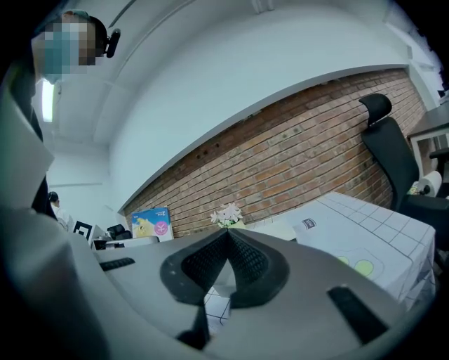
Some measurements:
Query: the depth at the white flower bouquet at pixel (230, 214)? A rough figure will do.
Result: 587 mm
